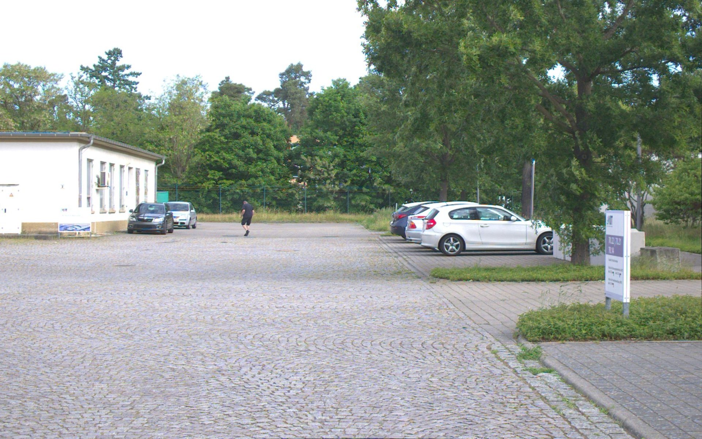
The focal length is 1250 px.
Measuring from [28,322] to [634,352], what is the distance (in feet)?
25.1

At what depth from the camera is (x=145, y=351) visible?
12.6 meters

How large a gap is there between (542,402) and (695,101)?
16424mm

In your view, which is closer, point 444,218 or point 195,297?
point 195,297

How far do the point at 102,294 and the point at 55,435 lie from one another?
12.1 m

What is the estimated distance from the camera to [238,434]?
26.9ft

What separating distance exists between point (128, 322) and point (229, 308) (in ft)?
6.89

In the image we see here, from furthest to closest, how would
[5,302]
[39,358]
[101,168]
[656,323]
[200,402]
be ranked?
[101,168], [5,302], [656,323], [39,358], [200,402]

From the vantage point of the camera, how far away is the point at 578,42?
70.7ft

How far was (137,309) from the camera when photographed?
1736cm

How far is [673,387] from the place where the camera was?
9.92 meters

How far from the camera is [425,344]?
1301 cm

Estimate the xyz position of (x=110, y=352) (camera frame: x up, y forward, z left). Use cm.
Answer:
(-136, 1249, 238)

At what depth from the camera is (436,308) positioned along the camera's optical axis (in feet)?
57.0

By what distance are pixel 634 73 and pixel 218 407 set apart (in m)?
18.8

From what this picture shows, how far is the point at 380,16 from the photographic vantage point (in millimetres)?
23603

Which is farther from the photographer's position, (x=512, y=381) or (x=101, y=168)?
(x=101, y=168)

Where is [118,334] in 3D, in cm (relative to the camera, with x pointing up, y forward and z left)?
(-134, 1420, 261)

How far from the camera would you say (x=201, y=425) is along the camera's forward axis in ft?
28.0

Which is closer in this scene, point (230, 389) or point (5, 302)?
point (230, 389)

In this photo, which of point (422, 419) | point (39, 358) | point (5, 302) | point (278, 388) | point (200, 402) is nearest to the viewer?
point (422, 419)

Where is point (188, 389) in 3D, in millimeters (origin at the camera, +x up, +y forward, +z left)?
(-1416, 10254, 1313)

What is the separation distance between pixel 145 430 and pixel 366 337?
548 cm
